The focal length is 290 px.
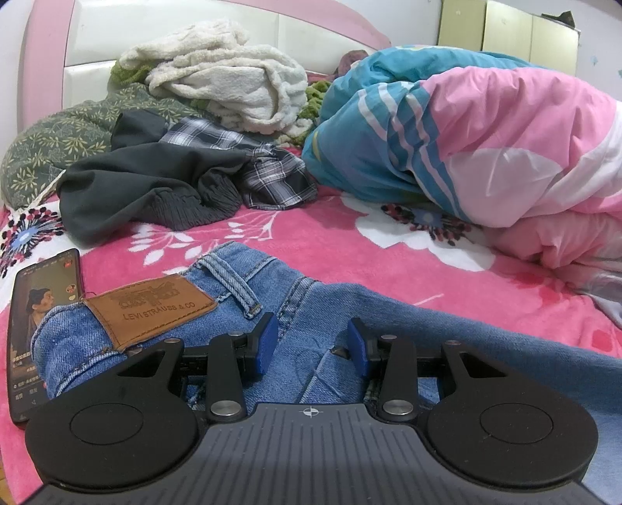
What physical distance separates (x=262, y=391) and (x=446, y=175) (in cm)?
29.1

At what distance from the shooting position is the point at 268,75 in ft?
1.59

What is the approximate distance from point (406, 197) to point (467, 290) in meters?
0.17

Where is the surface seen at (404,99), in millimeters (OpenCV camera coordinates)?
(84, -143, 229)

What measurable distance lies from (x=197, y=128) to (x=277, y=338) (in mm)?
329

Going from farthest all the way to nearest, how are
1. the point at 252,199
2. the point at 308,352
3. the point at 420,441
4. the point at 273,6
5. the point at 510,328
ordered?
the point at 273,6 → the point at 252,199 → the point at 510,328 → the point at 308,352 → the point at 420,441

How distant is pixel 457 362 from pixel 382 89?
10.57 inches

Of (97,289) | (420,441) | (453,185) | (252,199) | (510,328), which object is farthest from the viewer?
(252,199)

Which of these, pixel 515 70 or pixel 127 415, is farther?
pixel 515 70

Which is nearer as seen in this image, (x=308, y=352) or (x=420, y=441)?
(x=420, y=441)

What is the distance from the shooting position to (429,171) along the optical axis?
300 mm

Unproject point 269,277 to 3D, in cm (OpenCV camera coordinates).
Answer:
(-2.5, 1.3, 17.2)

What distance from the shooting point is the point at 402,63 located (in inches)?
15.03

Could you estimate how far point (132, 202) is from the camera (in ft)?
0.77

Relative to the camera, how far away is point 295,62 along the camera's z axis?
1.732 feet

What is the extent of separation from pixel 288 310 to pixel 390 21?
165.4 cm

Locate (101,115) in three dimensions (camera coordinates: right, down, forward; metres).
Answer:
(-0.372, -0.248, 0.371)

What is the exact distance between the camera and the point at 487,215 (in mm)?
299

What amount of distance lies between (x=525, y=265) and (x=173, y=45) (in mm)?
727

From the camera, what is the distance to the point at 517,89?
0.691 ft

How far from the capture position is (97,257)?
0.685ft

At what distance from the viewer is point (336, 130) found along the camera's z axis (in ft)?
1.00

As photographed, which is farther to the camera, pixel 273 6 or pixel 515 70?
pixel 273 6
